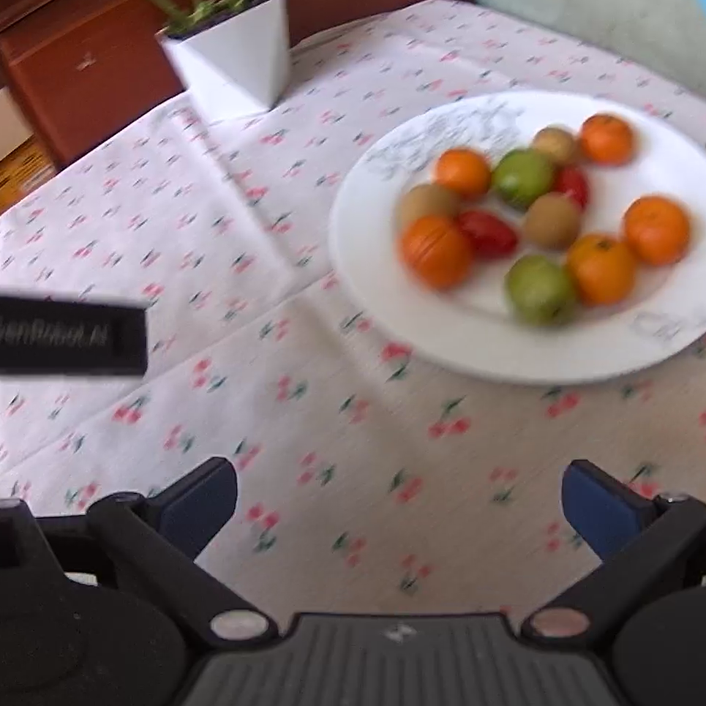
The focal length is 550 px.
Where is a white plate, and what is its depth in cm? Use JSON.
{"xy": [469, 331], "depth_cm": 21.9}
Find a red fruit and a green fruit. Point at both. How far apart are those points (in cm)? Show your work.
Red fruit: at (493, 239), depth: about 23.9 cm
Green fruit: at (542, 292), depth: about 20.5 cm
Gap in the image plane: about 2.9 cm
Depth gap = 23.9 - 20.5 = 3.4 cm
Straight-line distance = sqrt(gap in the image plane^2 + depth gap^2) = sqrt(2.9^2 + 3.4^2) = 4.5 cm
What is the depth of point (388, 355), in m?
0.231
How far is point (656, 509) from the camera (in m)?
0.087
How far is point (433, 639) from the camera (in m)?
0.054
